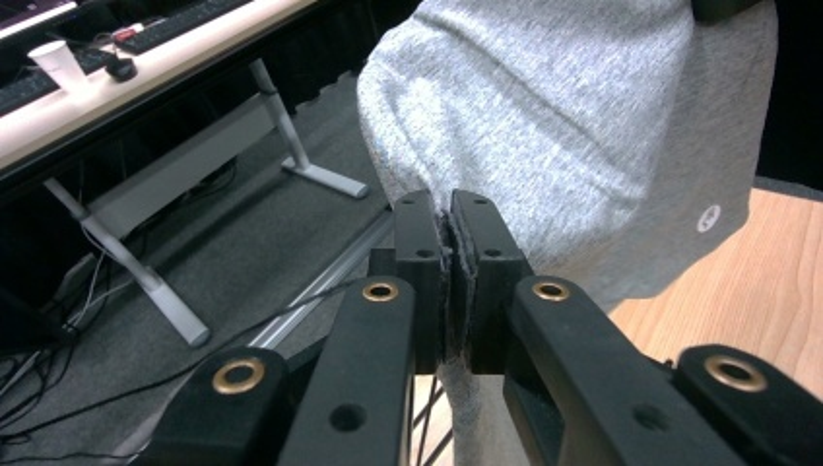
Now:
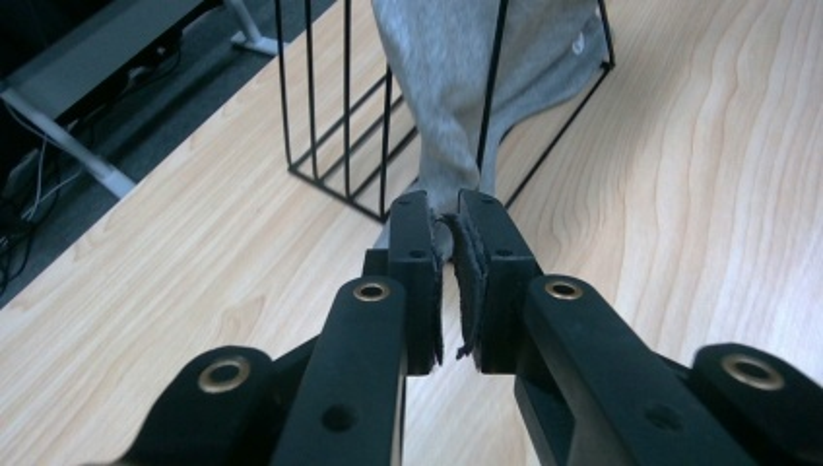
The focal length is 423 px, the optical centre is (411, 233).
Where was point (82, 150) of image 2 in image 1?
[137, 266]
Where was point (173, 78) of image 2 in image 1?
[225, 194]
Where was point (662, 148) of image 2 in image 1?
out of view
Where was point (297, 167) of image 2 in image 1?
hidden
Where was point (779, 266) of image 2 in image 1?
out of view
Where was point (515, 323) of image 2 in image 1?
on the gripper
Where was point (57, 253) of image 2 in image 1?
[96, 364]
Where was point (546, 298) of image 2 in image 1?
on the gripper
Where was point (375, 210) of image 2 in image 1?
out of view
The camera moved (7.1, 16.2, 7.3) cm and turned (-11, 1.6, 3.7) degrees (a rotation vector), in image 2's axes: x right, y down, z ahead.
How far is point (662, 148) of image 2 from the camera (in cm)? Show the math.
Same point in image 1: out of view, so can't triangulate
Depth ≈ 25.7 cm
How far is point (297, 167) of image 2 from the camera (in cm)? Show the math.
Same point in image 1: hidden, so can't triangulate
Depth ≈ 32.2 cm
